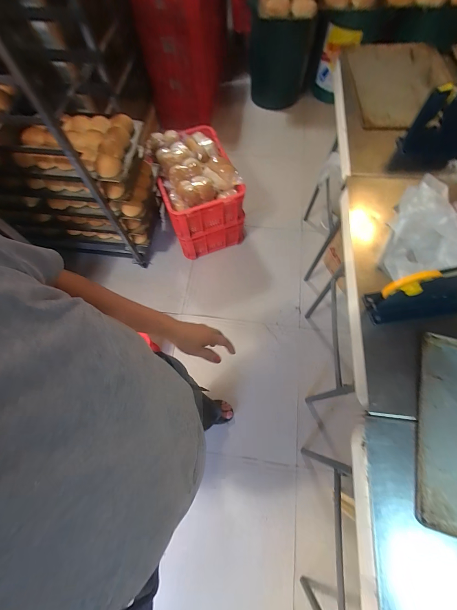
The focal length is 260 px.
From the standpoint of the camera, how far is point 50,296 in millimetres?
236

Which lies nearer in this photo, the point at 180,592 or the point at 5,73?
the point at 5,73

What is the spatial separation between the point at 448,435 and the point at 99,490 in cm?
55.4

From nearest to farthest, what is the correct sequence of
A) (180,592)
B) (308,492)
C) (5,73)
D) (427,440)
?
(427,440) → (5,73) → (180,592) → (308,492)

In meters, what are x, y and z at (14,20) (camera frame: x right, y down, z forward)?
(-0.576, -0.763, 0.712)

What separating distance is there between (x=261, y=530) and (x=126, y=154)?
4.762 ft

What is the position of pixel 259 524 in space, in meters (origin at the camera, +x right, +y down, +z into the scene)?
(0.113, 0.795, 0.962)

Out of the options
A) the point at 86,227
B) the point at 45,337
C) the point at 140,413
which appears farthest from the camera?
the point at 86,227

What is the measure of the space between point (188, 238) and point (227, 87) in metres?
1.575

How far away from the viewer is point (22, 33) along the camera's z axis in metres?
0.734

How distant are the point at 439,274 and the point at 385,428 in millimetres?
282

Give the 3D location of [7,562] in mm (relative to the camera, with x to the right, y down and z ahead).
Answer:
(-112, 130, 134)

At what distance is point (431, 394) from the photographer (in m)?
0.485

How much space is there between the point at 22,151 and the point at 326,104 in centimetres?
182.1

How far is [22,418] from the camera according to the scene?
6.45 inches

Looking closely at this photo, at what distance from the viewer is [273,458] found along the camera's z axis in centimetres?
105.6

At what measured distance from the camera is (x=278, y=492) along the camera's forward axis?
1007mm

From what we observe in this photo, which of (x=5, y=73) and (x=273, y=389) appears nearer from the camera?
(x=5, y=73)

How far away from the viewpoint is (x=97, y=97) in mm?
963

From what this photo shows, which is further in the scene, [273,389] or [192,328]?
[273,389]

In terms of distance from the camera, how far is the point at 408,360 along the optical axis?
0.519 meters

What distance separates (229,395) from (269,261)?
2.383 feet

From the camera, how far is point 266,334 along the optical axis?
127.9 cm
